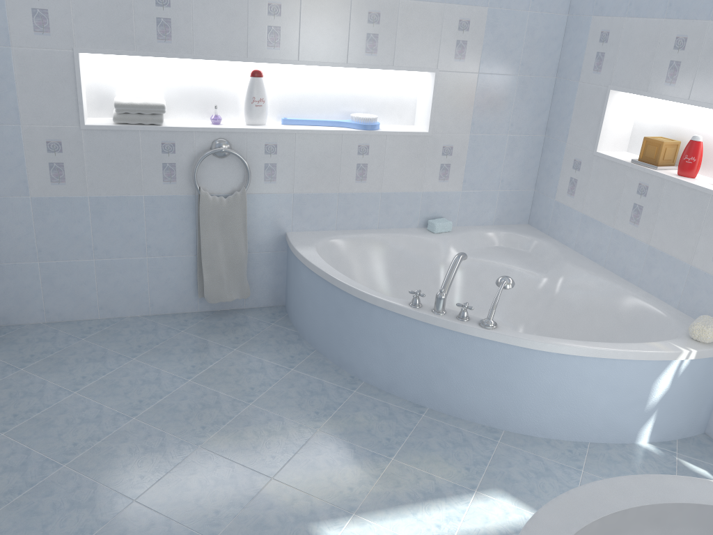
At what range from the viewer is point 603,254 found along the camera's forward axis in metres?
3.25

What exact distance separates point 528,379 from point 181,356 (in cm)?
160

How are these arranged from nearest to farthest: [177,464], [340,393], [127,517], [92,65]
1. [127,517]
2. [177,464]
3. [340,393]
4. [92,65]

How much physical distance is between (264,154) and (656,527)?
8.37ft

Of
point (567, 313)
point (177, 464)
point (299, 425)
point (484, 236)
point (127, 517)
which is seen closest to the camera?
point (127, 517)

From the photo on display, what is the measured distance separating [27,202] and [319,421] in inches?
67.8

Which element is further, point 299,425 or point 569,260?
point 569,260

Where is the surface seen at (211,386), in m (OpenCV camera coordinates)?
(-0.65, 0.53, 2.75)

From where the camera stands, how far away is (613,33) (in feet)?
10.2

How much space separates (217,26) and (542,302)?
2136 millimetres

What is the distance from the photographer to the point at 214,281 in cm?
326

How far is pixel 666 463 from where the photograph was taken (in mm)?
2490

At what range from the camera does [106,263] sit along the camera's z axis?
3141mm

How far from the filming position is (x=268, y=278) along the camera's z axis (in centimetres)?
346

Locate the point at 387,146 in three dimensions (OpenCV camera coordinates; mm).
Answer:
(170, -661, 3381)

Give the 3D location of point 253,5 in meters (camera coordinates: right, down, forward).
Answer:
(-0.48, -1.23, 2.90)

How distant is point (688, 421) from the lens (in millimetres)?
2622

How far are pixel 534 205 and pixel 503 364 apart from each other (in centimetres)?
159

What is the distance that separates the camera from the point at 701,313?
2.69 meters

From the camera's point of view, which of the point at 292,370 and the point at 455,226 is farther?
the point at 455,226

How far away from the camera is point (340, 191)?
3.39 m

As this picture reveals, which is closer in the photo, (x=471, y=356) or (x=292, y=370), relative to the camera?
(x=471, y=356)

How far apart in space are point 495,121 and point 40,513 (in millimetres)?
2882
